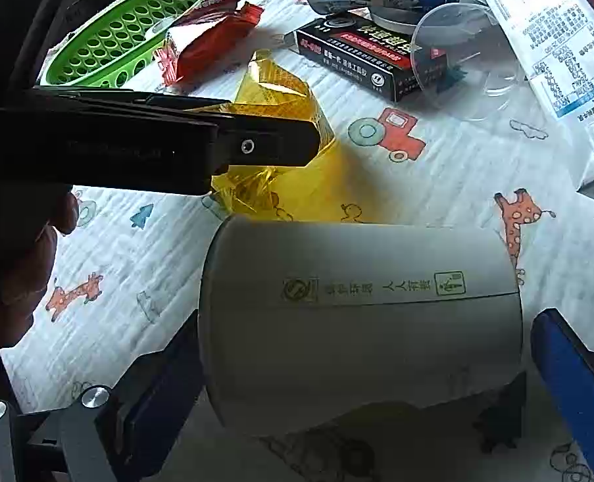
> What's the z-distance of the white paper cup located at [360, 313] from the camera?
9.9 cm
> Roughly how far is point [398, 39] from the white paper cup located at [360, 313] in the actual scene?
20.3 cm
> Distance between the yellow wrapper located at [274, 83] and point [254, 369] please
14.6 cm
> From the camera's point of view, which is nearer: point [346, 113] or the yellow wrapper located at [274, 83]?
the yellow wrapper located at [274, 83]
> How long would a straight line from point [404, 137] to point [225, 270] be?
14.3 cm
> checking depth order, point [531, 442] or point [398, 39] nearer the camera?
point [531, 442]
